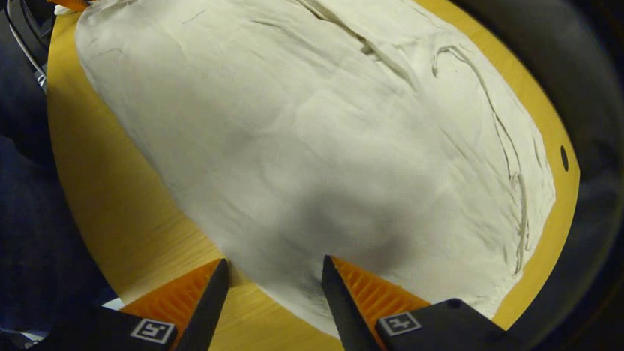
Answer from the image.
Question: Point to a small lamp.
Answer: no small lamp in this image

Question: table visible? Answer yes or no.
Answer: yes

